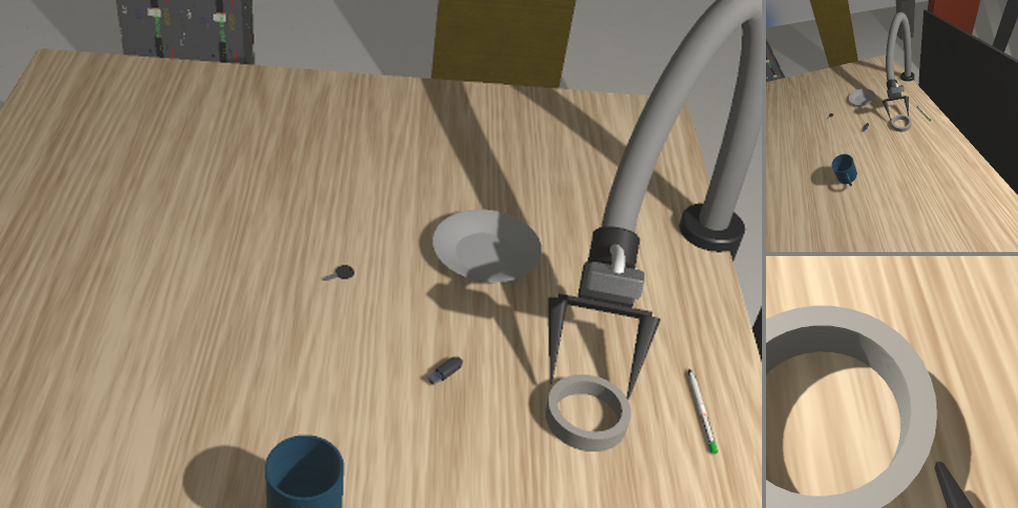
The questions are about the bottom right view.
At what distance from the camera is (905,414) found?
159 millimetres

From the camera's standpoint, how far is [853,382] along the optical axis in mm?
175

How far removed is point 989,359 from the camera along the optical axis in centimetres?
19.2

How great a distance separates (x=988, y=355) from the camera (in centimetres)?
19.3

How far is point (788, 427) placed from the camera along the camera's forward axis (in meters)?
0.161

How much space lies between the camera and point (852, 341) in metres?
0.168

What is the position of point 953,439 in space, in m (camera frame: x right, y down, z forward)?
(0.028, 0.027, 0.171)

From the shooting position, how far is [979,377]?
187 mm

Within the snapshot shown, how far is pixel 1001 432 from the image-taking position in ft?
0.580

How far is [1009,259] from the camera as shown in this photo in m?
0.221
